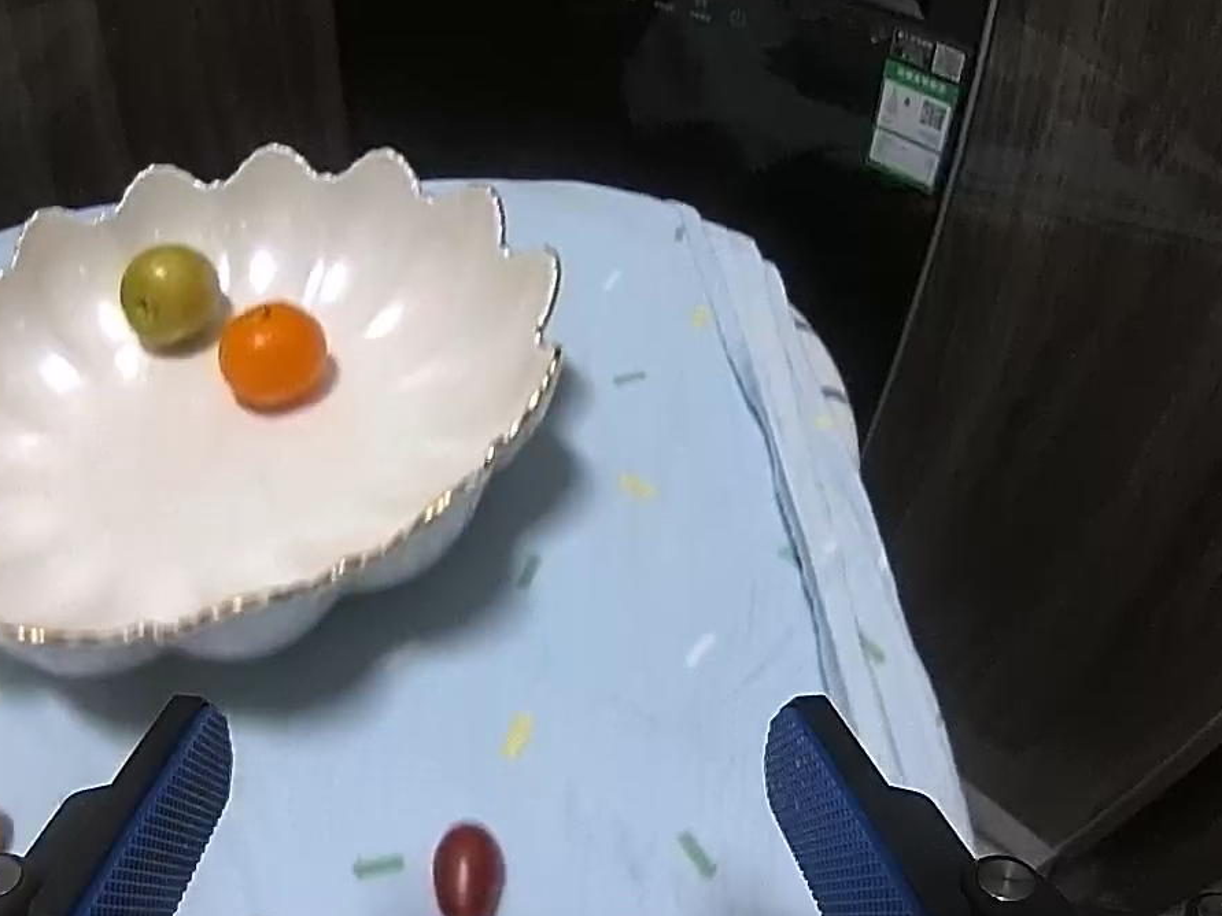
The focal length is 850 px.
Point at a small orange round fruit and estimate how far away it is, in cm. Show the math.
Pixel: (268, 346)
Edges: (260, 304), (286, 408)
Size in pixels = √((286 - 260)² + (408 - 304)²) = 107 px
True size ≈ 4.4 cm
Distance from the camera = focal length × true size / size in pixels = 850 × 4.4 / 107 = 35.0 cm
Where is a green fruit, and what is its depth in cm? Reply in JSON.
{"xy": [169, 290], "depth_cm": 35.2}
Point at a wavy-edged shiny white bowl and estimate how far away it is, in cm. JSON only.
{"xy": [70, 494], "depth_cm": 31.5}
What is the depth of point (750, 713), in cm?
24.4
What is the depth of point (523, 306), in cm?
31.1
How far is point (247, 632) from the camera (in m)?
0.21
